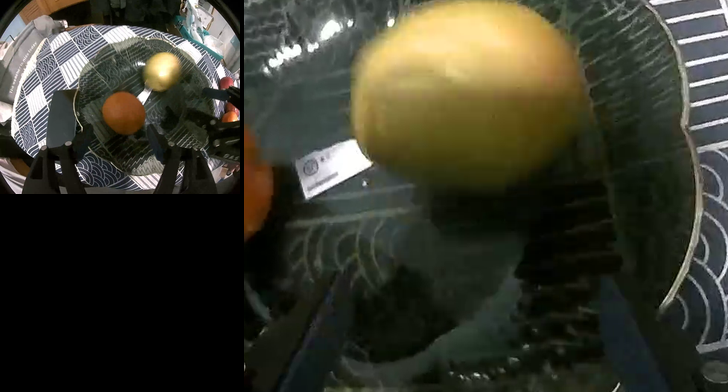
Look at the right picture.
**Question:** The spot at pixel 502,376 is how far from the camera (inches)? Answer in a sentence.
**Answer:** The depth of the spot at pixel 502,376 is 6.1in.

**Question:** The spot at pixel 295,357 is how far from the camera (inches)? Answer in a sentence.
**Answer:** The depth of the spot at pixel 295,357 is 3.1in.

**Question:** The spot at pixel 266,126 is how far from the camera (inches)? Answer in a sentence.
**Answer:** The depth of the spot at pixel 266,126 is 7.9in.

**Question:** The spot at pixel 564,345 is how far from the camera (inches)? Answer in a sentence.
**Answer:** The depth of the spot at pixel 564,345 is 5.9in.

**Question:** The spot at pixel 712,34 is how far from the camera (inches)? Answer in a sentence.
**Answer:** The depth of the spot at pixel 712,34 is 6.8in.

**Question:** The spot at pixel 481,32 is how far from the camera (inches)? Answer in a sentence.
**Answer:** The depth of the spot at pixel 481,32 is 5.1in.

